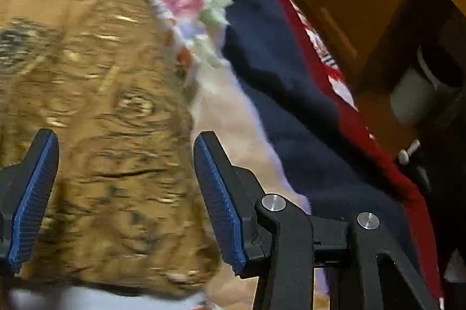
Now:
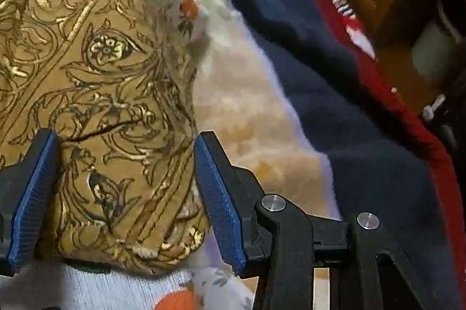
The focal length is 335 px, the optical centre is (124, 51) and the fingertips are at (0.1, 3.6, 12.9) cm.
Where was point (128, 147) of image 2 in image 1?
[159, 191]
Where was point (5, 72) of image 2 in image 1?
[44, 122]
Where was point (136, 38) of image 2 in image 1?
[161, 98]
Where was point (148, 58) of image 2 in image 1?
[171, 116]
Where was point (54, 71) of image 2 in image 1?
[88, 121]
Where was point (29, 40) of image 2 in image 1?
[64, 92]
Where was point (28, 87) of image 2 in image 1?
[66, 135]
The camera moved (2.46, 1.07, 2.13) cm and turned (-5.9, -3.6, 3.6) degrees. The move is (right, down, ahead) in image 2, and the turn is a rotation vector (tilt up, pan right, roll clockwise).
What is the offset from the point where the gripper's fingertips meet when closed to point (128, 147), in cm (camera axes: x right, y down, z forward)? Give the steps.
In image 1: (159, 191)
Lens distortion: noticeable, but triangulation still works here
Without the rotation = (159, 191) rotated by (5.9, 3.6, -3.6) degrees = (186, 150)
Parallax in x = 186 - 128 = 58 px
Pixels from centre = 186 - 124 = 62 px
Depth = (focal length × move right - pixels from centre × move ahead) / parallax = (335 × 2.46 - 62 × 2.13) / 58 = (824.1 - 132.06) / 58 = 692.04 / 58 = 11.9 cm
Right of the camera = (x - centre x) × depth / focal length = (128 - 124) × 11.9 / 335 = 0.1 cm
Down from the camera = (y - centre y) × depth / focal length = (147 - 51) × 11.9 / 335 = 3.4 cm
From the fingertips = (right, down, depth) - fingertips = (0.1, 3.4, 11.9) - (0.1, 3.6, 12.9) = (0.0, -0.2, -1.0) cm
If I closed now, would that point be between the fingertips? yes
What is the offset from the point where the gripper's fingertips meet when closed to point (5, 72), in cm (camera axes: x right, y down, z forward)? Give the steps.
In image 1: (44, 122)
Lens distortion: small
Without the rotation = (44, 122) rotated by (5.9, 3.6, -3.6) degrees = (70, 90)
Parallax in x = 70 - 5 = 65 px
Pixels from centre = 70 - 124 = -54 px
Depth = (focal length × move right - pixels from centre × move ahead) / parallax = (335 × 2.46 - (-54) × 2.13) / 65 = (824.1 - (-115.02)) / 65 = 939.12 / 65 = 14.4 cm
Right of the camera ≈ -5.3 cm
Down from the camera ≈ 0.9 cm
From the fingertips = (right, down, depth) - fingertips = (-5.3, 0.9, 14.4) - (0.1, 3.6, 12.9) = (-5.4, -2.7, 1.5) cm
If I closed now, would that point be between the fingertips? no
